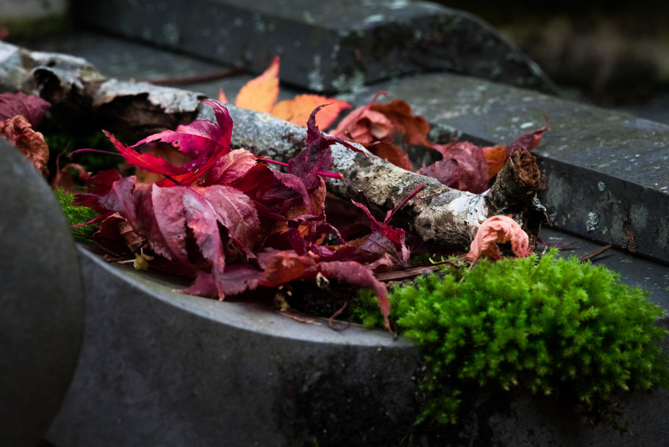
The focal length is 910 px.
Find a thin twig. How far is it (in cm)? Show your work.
Pixel: (196, 78)
Edge pixels: (146, 81), (244, 72)
Size in pixels = √((244 - 146)² + (81 - 72)²) = 98 px
Actual size ≈ 7.4 cm
Depth = focal length · actual size / size in pixels = 910 · 7.4 / 98 = 68.7 cm
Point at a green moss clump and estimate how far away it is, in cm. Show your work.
Pixel: (77, 216)
Edge pixels: (59, 189), (89, 241)
Size in pixels = √((89 - 59)² + (241 - 189)²) = 60 px
Actual size ≈ 2.9 cm
Depth = focal length · actual size / size in pixels = 910 · 2.9 / 60 = 44.0 cm
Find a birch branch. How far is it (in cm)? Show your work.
Pixel: (398, 183)
Edge pixels: (200, 116), (543, 220)
Size in pixels = √((543 - 200)² + (220 - 116)²) = 358 px
Actual size ≈ 17.0 cm
Depth = focal length · actual size / size in pixels = 910 · 17.0 / 358 = 43.2 cm
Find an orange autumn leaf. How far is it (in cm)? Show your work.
Pixel: (286, 108)
Edge pixels: (219, 89), (338, 114)
Size in pixels = √((338 - 219)² + (114 - 89)²) = 122 px
Actual size ≈ 7.0 cm
Depth = focal length · actual size / size in pixels = 910 · 7.0 / 122 = 52.2 cm
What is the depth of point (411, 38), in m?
0.681
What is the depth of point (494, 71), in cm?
72.3
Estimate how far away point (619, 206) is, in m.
0.474
